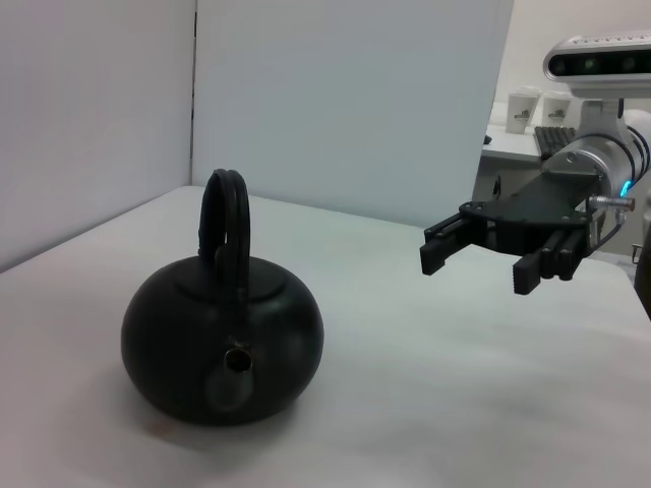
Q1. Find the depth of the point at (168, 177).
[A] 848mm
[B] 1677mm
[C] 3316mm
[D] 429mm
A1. [A]

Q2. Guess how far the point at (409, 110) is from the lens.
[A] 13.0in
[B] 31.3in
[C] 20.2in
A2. [B]

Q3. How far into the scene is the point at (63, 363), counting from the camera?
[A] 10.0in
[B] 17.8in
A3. [B]

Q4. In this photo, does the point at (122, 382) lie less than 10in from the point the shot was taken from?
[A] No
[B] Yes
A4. [A]

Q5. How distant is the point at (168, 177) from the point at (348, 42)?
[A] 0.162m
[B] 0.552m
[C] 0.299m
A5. [C]

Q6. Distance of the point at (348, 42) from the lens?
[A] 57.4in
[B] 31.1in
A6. [B]

